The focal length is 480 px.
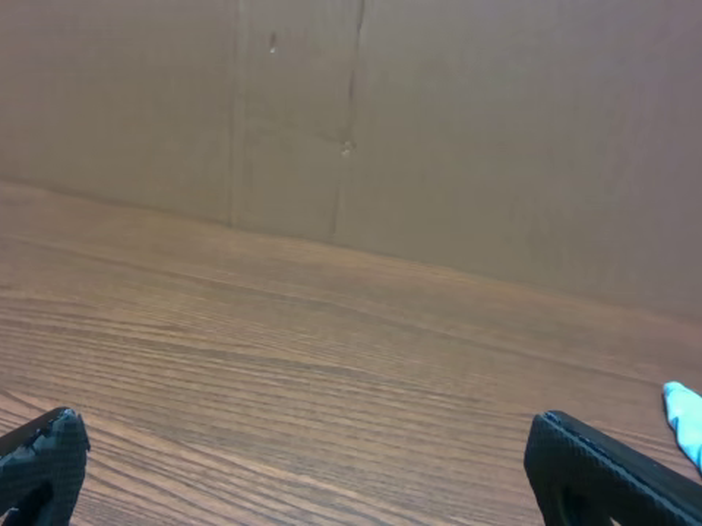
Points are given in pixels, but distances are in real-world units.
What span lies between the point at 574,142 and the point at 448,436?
0.37 m

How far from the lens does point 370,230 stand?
0.63 m

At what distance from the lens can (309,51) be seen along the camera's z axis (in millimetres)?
550

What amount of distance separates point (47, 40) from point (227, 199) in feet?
1.04

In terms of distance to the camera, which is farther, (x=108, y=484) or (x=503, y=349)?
(x=503, y=349)

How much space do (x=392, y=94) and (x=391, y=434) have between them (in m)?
0.38

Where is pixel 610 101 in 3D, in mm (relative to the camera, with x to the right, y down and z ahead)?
(275, -172, 530)

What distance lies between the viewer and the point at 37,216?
59.0 cm

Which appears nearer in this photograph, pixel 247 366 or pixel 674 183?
pixel 247 366

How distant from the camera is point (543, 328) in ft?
1.74

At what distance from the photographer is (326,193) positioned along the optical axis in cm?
61.9

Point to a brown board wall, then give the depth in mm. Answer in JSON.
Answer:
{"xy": [429, 132], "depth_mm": 569}

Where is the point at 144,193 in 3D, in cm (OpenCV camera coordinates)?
(-30.0, -10.1, 66.0)

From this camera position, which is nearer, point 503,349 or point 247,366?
point 247,366

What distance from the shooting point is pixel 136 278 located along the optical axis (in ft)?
1.61

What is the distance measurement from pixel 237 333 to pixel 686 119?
512mm

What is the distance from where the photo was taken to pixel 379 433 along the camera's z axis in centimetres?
35.0

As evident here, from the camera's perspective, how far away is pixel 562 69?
1.718ft
